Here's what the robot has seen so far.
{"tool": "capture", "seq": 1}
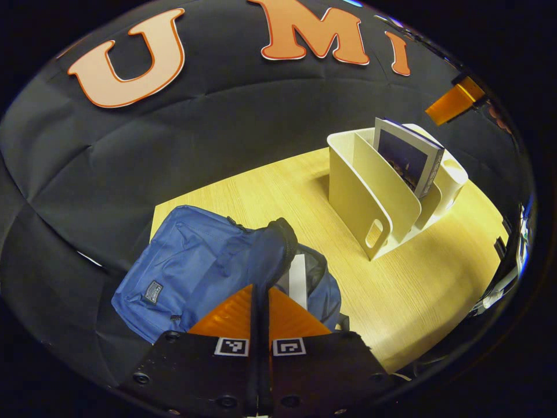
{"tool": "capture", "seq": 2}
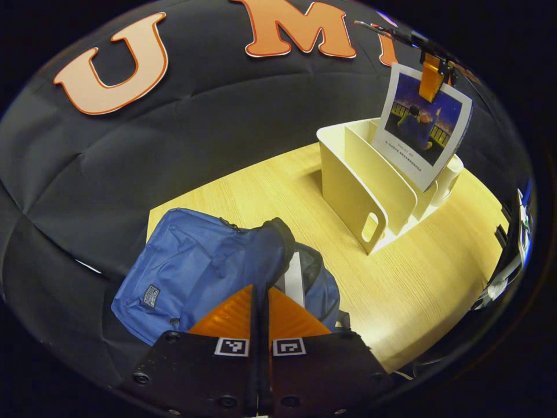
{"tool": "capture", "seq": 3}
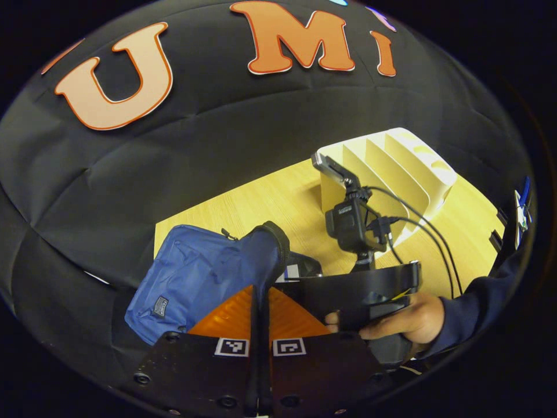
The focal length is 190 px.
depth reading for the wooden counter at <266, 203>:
55 cm
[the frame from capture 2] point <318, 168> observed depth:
55 cm
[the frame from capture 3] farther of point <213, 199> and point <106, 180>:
point <213, 199>
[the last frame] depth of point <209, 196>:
60 cm
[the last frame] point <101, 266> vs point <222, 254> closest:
point <222, 254>
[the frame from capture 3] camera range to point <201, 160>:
48 cm
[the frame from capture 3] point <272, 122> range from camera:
49 cm
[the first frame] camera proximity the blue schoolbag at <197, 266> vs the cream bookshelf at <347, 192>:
the blue schoolbag
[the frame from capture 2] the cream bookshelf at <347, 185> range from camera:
32 cm
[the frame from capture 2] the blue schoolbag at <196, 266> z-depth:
29 cm
